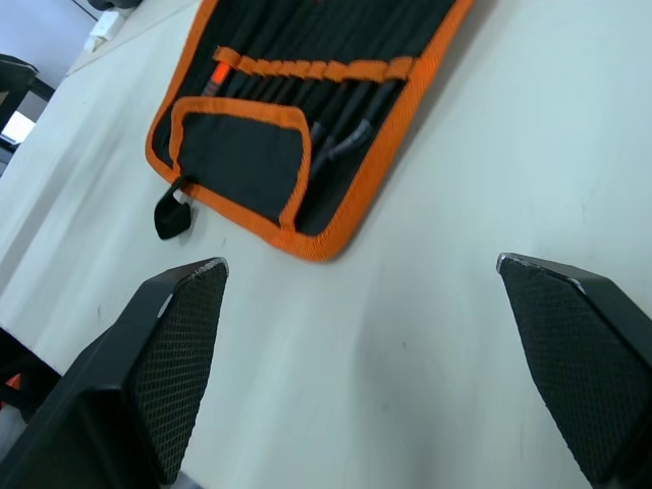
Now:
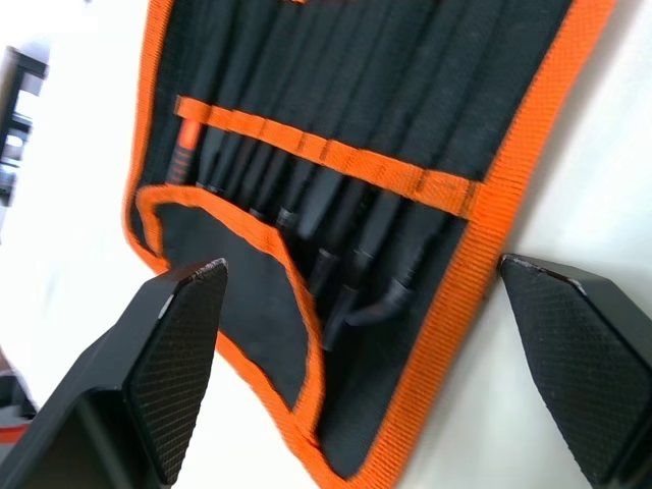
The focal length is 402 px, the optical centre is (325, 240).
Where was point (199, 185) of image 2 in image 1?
[225, 98]
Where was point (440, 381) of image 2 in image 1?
[390, 161]
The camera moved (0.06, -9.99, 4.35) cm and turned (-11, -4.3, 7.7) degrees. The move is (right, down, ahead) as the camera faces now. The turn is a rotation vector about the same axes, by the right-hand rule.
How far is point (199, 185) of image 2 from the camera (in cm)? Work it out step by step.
In image 1: (225, 98)
Lens distortion: small
Without the rotation = (225, 98) rotated by (11, 4.3, -7.7) degrees = (224, 22)
Disparity in y = 22 - 185 = -163 px
Pixels from centre = 22 - 240 = -218 px
Depth = (focal length × move down - pixels from centre × move ahead) / disparity = (402 × (-9.99) - (-218) × 4.35) / (-163) = (-4015.98 - (-948.3)) / (-163) = -3067.68 / (-163) = 18.8 cm
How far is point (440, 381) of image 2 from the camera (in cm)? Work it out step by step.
In image 1: (390, 161)
Lens distortion: small
Without the rotation = (390, 161) rotated by (11, 4.3, -7.7) degrees = (409, 64)
Disparity in y = 64 - 381 = -317 px
Pixels from centre = 64 - 240 = -176 px
Depth = (focal length × move down - pixels from centre × move ahead) / disparity = (402 × (-9.99) - (-176) × 4.35) / (-317) = (-4015.98 - (-765.6)) / (-317) = -3250.38 / (-317) = 10.3 cm
